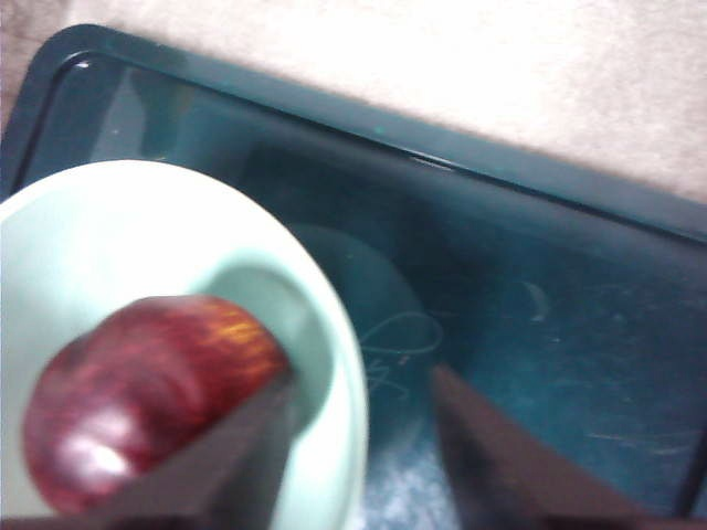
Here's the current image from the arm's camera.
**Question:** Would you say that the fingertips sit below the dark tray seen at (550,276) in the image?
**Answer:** Yes.

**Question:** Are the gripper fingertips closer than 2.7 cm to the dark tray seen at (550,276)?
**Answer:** No.

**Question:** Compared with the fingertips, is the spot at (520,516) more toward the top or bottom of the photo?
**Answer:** Bottom.

